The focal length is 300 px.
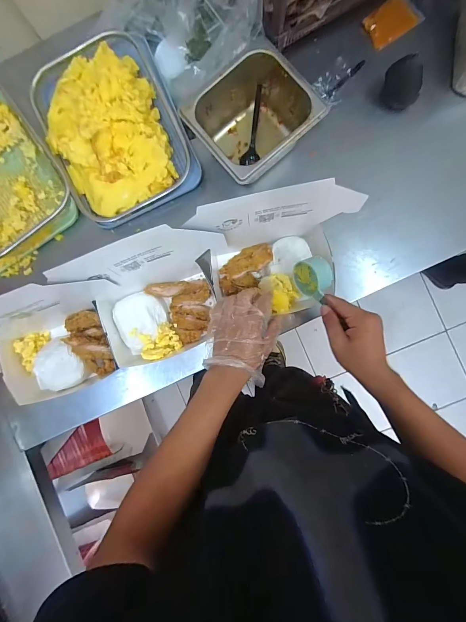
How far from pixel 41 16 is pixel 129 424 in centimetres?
118.9

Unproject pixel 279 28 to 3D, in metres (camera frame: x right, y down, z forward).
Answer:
(0.069, -0.421, 0.451)

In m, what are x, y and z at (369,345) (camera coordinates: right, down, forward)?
(0.181, 0.045, 0.401)

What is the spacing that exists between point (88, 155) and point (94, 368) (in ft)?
1.158

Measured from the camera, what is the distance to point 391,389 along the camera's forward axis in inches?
15.35

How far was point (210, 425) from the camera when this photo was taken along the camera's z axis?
394mm

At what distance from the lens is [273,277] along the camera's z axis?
0.496 metres

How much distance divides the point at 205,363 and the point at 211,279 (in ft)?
0.434

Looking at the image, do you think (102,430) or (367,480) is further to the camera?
(102,430)

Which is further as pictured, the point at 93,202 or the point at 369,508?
the point at 93,202

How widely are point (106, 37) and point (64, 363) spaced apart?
0.544m

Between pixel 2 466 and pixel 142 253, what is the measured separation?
0.509 metres

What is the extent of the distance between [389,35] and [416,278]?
3.118 feet

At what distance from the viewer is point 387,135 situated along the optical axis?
0.555 meters

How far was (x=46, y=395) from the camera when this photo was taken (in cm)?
53.3

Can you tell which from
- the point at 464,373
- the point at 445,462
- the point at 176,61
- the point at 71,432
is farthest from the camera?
the point at 464,373

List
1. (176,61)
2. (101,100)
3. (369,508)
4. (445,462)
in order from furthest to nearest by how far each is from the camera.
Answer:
(176,61), (101,100), (445,462), (369,508)

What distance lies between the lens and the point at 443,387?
1.265 metres

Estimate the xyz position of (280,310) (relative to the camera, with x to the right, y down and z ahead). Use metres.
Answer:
(0.077, -0.001, 0.486)

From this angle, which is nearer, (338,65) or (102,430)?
(338,65)

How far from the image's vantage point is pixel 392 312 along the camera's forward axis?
4.362 ft

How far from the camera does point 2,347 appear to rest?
19.75 inches

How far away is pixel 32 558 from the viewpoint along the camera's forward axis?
22.05 inches
